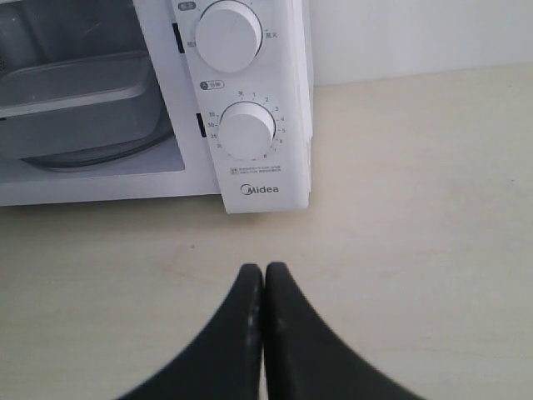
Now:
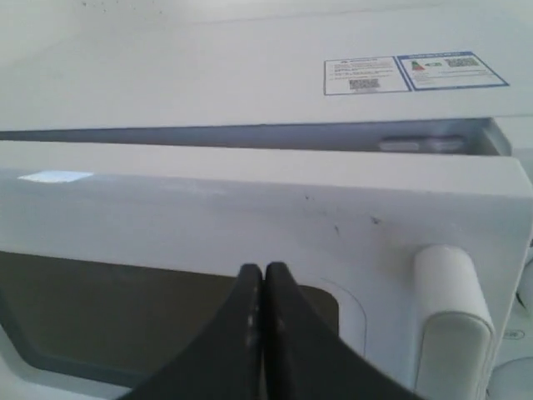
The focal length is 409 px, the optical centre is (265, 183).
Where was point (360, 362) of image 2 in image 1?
on the gripper
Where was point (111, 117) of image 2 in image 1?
out of view
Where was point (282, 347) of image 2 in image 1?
on the gripper
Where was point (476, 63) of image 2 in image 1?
out of view
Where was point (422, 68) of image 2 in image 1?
out of view
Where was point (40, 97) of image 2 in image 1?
out of view
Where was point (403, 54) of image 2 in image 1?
out of view
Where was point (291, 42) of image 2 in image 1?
out of view
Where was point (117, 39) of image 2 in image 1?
out of view
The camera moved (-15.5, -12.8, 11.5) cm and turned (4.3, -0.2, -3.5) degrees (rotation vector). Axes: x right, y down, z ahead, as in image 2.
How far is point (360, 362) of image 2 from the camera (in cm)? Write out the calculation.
In image 1: it moves with the camera, so can't triangulate
Estimated depth ≈ 7.0 cm
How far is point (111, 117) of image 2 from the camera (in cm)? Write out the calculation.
In image 1: out of view, so can't triangulate
Estimated depth ≈ 22.9 cm
